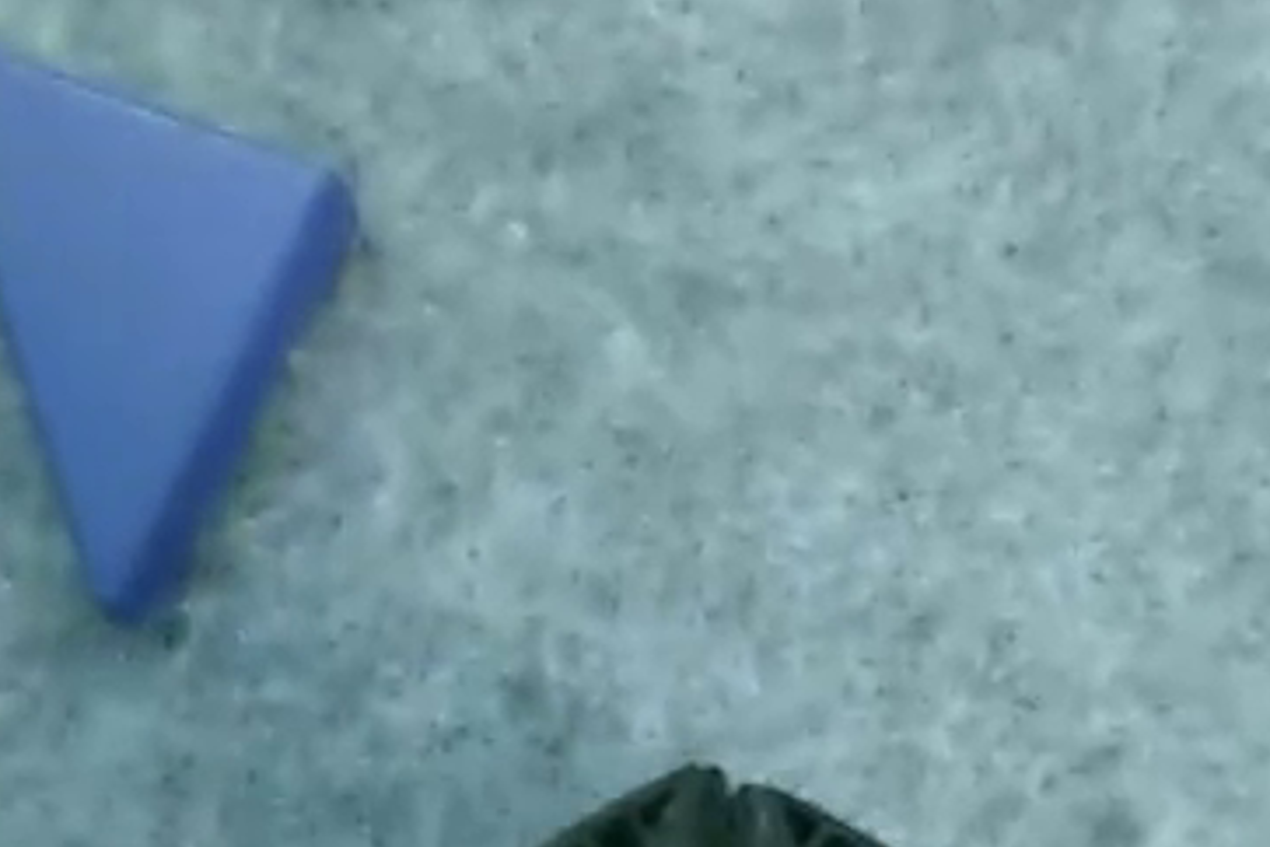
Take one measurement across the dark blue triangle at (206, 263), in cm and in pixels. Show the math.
Actual span: about 3.3 cm
Opposite edges: (5, 331), (354, 215)
Apparent span = sqrt((354 - 5)^2 + (331 - 215)^2) = 368 px
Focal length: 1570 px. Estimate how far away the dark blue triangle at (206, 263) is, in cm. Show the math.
Distance = focal length * actual span / apparent span = 1570 * 3.3 / 368 = 14.1 cm
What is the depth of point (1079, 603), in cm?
14.7
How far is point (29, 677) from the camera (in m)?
0.149
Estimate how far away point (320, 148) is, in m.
0.161
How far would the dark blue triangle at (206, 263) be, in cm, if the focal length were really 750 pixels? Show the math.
Distance = focal length * actual span / apparent span = 750 * 3.3 / 368 = 6.7 cm
